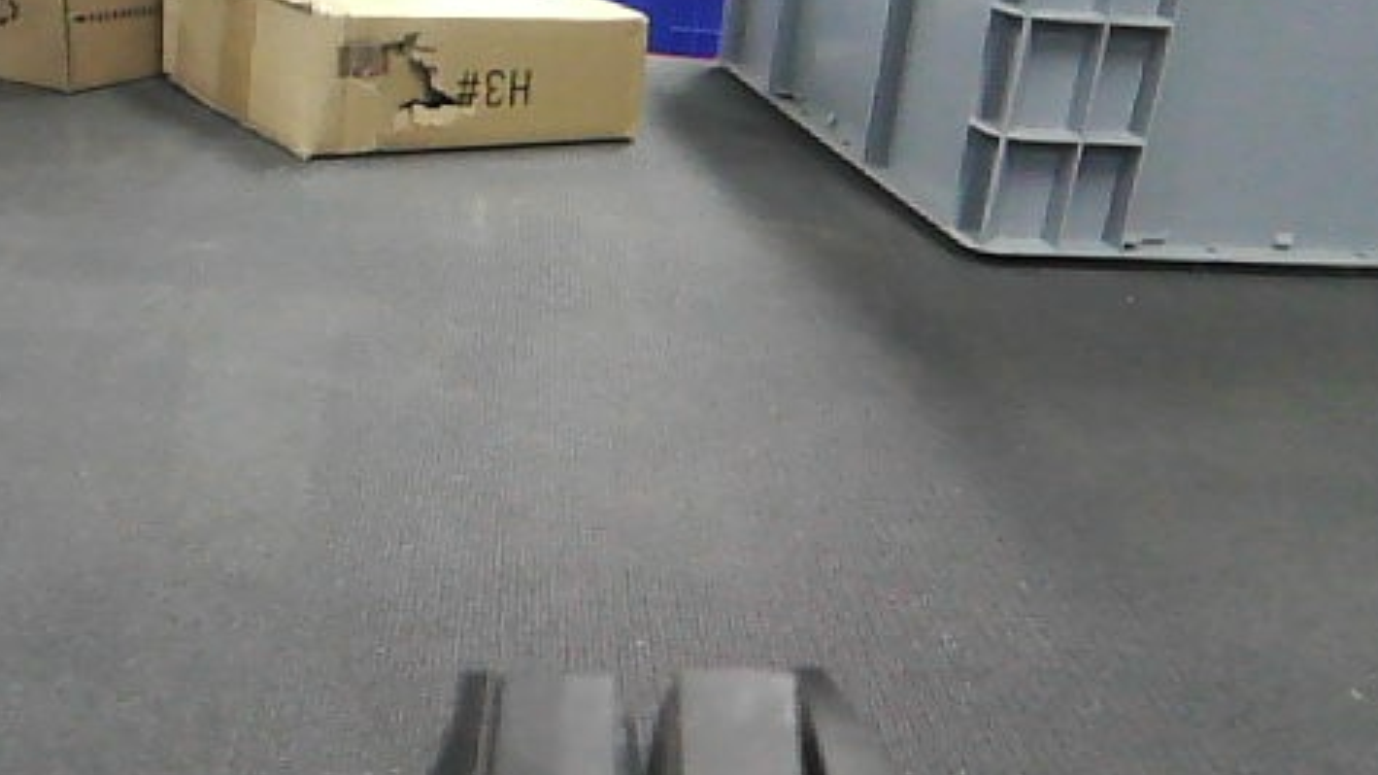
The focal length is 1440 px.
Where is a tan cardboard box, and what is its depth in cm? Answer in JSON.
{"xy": [327, 53], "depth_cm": 83.2}
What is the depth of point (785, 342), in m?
0.645
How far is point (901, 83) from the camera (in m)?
0.883
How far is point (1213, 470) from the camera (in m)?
0.560
